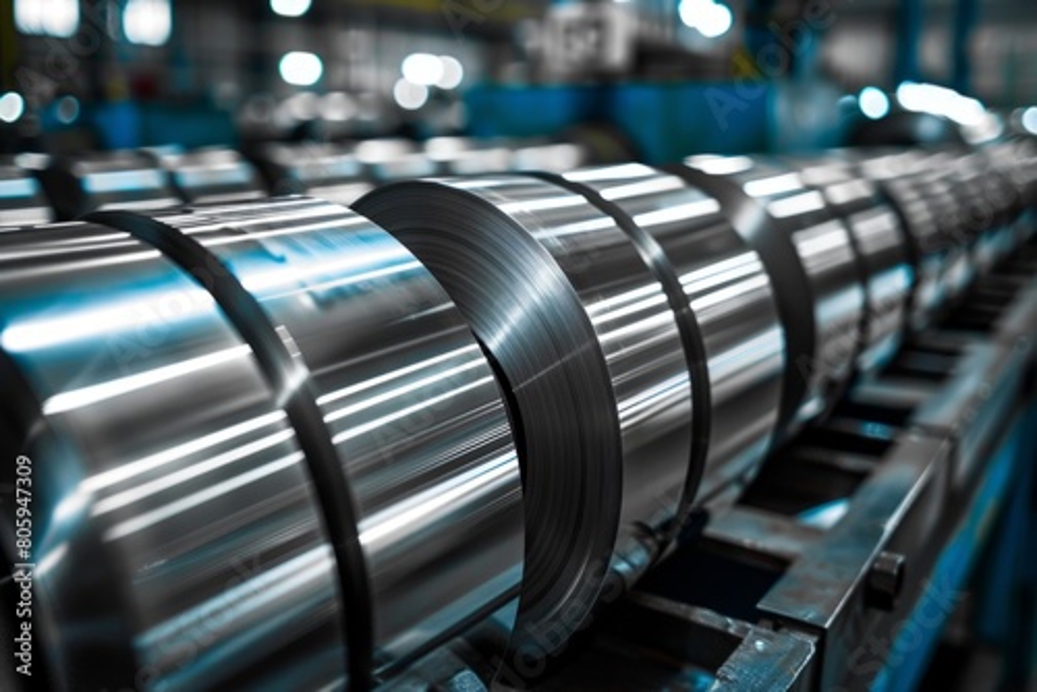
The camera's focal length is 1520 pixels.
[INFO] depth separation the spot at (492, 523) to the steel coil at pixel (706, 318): 0.73 metres
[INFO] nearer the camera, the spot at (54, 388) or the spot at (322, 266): the spot at (54, 388)
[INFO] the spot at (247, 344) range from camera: 2.97 metres
